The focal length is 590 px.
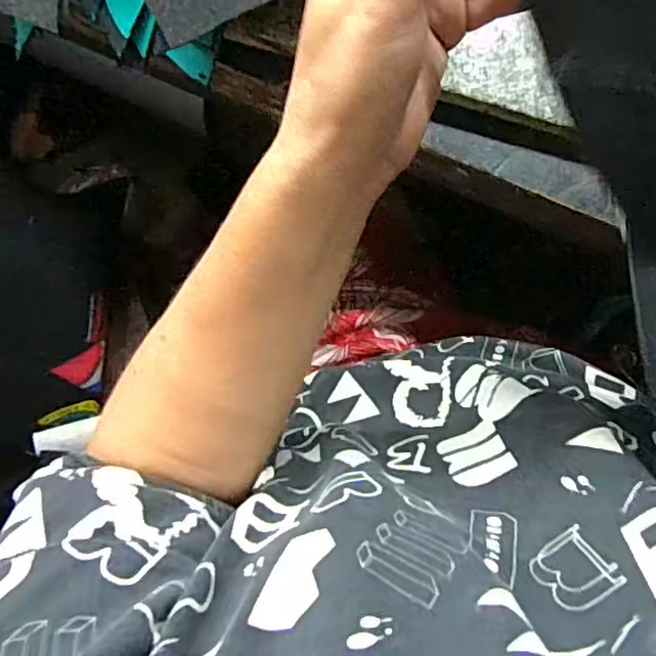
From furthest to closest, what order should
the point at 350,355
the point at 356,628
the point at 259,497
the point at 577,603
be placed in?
1. the point at 350,355
2. the point at 259,497
3. the point at 577,603
4. the point at 356,628

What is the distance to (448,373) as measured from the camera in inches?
14.91

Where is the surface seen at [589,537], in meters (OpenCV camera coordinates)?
(0.116, 0.088, 0.265)

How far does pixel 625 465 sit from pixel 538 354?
13.8 cm

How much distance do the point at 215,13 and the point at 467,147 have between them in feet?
0.489

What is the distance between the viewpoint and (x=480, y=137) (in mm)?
311

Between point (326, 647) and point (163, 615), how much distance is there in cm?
5.9

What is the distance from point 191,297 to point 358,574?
0.426ft

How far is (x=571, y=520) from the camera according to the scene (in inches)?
10.86

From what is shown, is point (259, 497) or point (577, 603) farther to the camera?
point (259, 497)

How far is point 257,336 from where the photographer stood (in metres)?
0.263

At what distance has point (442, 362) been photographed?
0.384m

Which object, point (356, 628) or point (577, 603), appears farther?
point (577, 603)

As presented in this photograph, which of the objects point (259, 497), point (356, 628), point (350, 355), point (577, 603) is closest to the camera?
point (356, 628)

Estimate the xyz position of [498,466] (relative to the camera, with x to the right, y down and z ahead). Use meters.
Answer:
(0.093, 0.069, 0.320)

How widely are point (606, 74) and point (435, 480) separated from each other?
0.708 ft

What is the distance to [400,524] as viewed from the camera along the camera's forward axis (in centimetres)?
25.4

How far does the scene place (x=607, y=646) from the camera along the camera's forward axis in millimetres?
224

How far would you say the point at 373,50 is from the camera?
0.586 ft

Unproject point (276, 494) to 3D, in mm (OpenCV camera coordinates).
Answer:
(-23, 78, 311)

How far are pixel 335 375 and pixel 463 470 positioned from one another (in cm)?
12.3

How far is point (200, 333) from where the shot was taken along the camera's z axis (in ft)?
0.871
